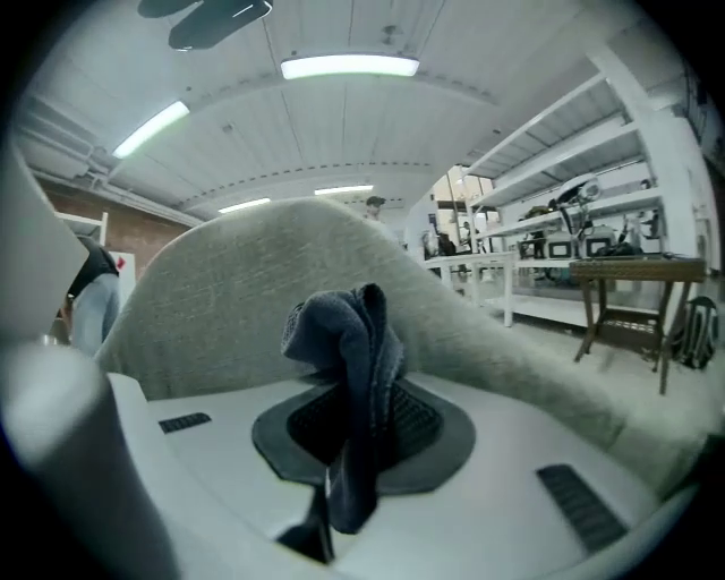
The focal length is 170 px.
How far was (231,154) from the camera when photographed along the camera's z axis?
6.142 ft

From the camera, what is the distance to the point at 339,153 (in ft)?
8.419

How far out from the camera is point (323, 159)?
264.2cm

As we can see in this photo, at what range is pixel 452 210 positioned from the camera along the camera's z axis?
18.356ft

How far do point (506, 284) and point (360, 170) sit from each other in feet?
10.464

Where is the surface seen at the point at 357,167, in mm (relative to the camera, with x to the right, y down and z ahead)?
(-206, -2374, 3012)

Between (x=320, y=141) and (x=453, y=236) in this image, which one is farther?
(x=453, y=236)

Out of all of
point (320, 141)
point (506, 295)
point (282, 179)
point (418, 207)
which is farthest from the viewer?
point (418, 207)

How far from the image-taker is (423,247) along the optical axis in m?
5.251

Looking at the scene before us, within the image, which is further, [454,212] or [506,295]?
[454,212]

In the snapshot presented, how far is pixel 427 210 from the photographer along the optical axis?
5.237 meters

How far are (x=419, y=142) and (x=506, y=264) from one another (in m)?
2.536

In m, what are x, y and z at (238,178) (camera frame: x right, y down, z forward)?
(-2.505, -2.084, 2.518)

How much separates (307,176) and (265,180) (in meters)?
0.854

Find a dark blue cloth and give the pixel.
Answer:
(347, 339)

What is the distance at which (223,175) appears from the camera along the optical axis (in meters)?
2.262

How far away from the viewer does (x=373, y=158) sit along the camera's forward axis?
2816 millimetres

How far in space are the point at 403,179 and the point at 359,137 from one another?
172.4 centimetres
